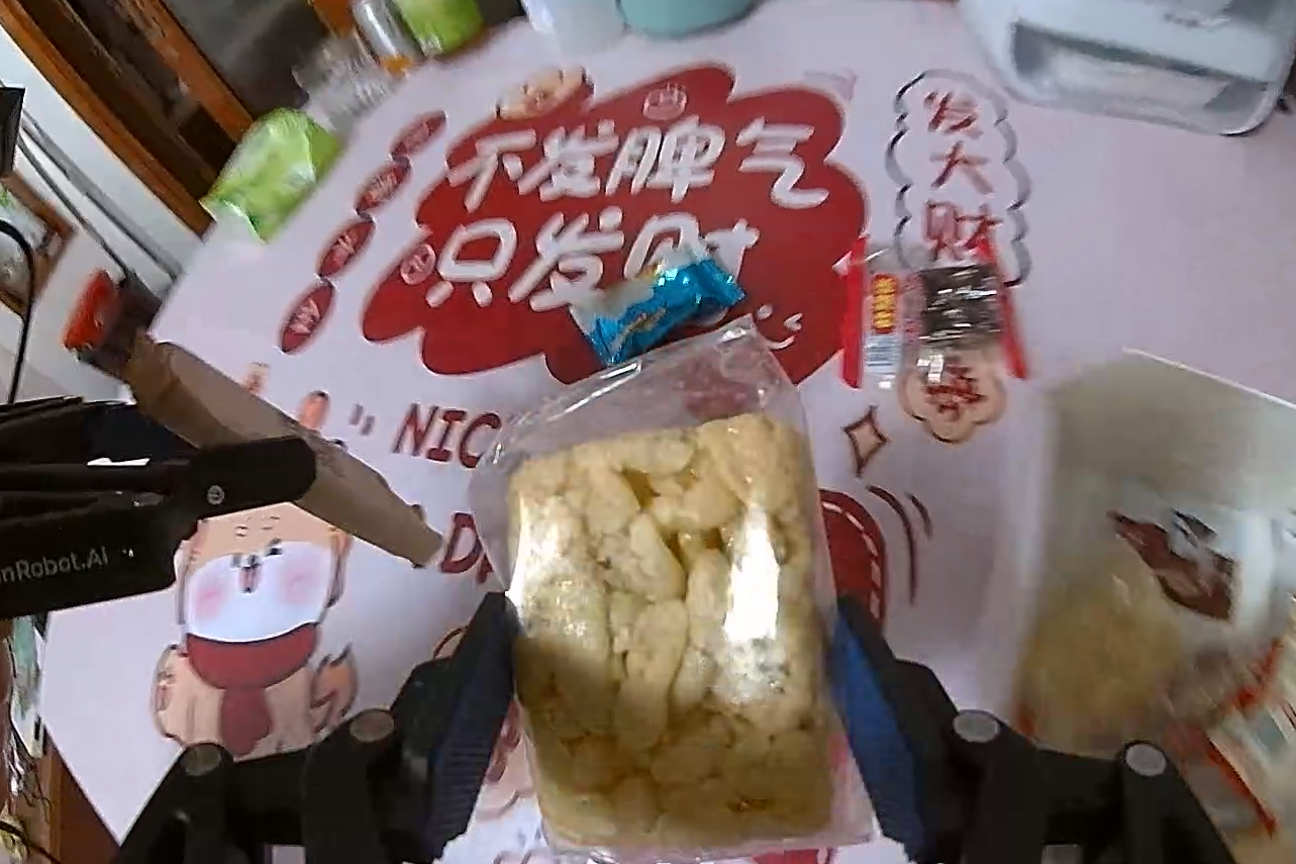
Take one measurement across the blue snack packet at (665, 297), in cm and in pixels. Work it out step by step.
Physical size ≈ 7.8 cm
Edges: (589, 341), (720, 266)
Size in pixels = √((720 − 589)² + (341 − 266)²) = 151 px
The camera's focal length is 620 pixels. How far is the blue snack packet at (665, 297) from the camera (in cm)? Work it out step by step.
Distance from the camera = focal length × physical size ÷ size in pixels = 620 × 7.8 ÷ 151 = 32.0 cm
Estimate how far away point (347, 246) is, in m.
0.43
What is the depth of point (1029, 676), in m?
0.18
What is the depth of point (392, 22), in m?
0.49
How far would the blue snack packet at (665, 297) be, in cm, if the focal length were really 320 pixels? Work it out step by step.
Distance from the camera = focal length × physical size ÷ size in pixels = 320 × 7.8 ÷ 151 = 16.5 cm
